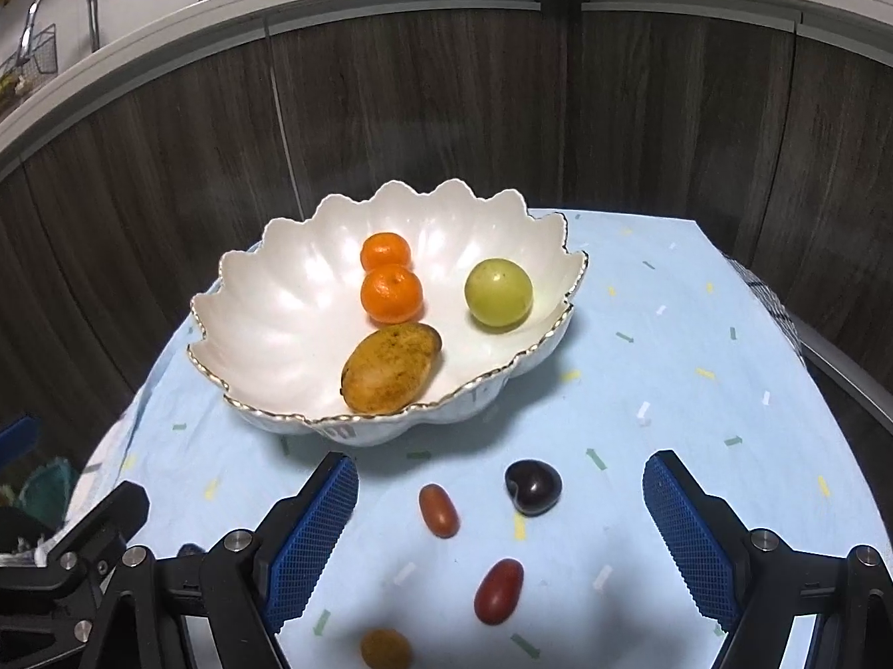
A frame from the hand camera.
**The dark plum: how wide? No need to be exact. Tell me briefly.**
Best guess: 27 mm.

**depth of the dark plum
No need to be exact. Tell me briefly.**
It's about 191 mm away.

